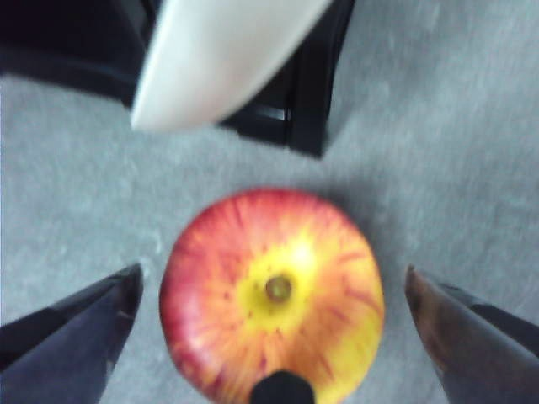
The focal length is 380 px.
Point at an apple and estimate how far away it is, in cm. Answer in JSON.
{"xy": [272, 295], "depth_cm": 10.5}
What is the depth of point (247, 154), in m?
0.186
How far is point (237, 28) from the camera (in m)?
0.076
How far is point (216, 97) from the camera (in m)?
0.088
